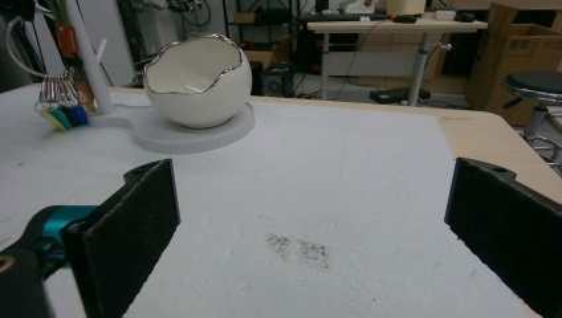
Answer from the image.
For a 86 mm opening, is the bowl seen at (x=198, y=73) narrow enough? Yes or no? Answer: no
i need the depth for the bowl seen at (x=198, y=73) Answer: approximately 415 mm
